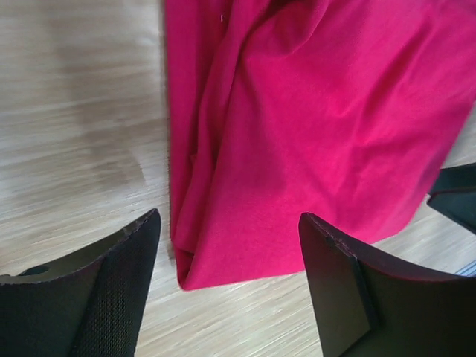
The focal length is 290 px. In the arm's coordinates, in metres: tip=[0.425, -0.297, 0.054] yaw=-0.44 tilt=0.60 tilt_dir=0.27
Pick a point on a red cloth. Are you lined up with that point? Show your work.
Red cloth: at (321, 107)
Spot straight below the gripper: (216, 197)
Offset right in the image: about 0.072 m
Offset up in the image: about 0.043 m
Image right, in the arm's axes = (cos(yaw), sin(yaw)) = (cos(-0.44), sin(-0.44)) = (0.905, -0.426)
Image up, in the arm's axes = (-sin(yaw), cos(yaw)) = (0.426, 0.905)
Move = offset right * image right + offset up * image up = 0.072 * (0.905, -0.426) + 0.043 * (0.426, 0.905) = (0.083, 0.008) m
Goal = tip + move = (0.425, -0.297) + (0.083, 0.008) = (0.508, -0.289) m
Distance to move = sqrt(0.083^2 + 0.008^2) = 0.083 m
Lined up (within 0.02 m)? 0.083 >= 0.02, so no
